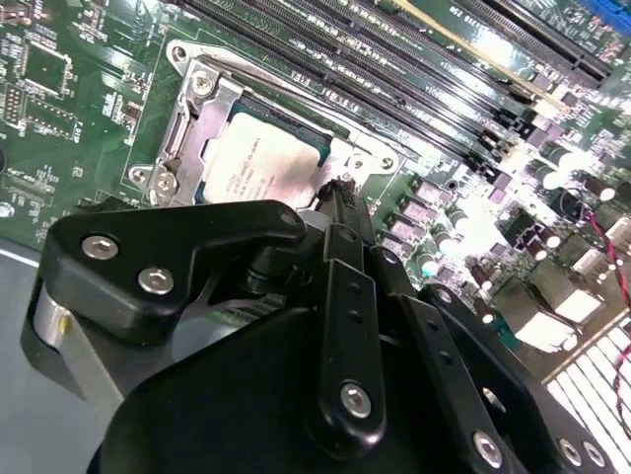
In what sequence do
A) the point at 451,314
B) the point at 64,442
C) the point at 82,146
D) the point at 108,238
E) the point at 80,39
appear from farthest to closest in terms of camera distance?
the point at 64,442 → the point at 82,146 → the point at 80,39 → the point at 451,314 → the point at 108,238

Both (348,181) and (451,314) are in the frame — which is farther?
(348,181)

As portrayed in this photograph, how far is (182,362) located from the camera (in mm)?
66

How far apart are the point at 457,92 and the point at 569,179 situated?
6.9cm

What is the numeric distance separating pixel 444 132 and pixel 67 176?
16.8 centimetres

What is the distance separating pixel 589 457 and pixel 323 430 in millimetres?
62

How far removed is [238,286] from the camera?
0.362 ft

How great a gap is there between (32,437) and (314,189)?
0.925ft

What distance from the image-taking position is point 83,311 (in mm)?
71

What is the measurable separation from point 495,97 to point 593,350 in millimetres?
121

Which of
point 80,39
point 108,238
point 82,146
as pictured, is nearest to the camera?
point 108,238

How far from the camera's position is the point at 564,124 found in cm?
16.4

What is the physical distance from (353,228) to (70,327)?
0.090 meters

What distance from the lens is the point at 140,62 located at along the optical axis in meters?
0.152

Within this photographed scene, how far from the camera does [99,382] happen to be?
6.7 cm

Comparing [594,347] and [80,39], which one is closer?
[80,39]

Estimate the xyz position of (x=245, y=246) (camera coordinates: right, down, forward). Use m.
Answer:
(-0.018, 0.003, 0.101)

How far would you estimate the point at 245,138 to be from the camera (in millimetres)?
159

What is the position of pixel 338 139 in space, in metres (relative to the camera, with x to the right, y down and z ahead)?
(0.010, -0.039, 0.161)

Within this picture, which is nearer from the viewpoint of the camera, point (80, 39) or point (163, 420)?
point (163, 420)

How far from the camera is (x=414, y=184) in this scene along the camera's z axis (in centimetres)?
17.5

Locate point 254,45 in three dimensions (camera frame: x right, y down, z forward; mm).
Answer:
(-23, -71, 147)

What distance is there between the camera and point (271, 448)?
0.059 metres
